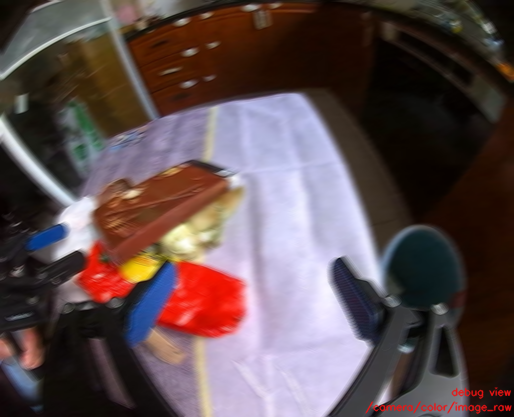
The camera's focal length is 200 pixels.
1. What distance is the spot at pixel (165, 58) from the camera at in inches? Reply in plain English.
It's about 34.4 inches away.
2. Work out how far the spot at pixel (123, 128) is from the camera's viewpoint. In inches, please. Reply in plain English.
I'd say 34.1 inches.
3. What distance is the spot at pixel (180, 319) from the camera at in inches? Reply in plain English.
It's about 6.6 inches away.
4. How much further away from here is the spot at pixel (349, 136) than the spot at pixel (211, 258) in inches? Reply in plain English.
28.1 inches farther.
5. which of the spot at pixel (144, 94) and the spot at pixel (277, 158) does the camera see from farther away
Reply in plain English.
The spot at pixel (144, 94) lies farther out.
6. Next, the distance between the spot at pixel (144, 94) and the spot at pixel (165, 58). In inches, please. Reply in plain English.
Roughly 11.6 inches.
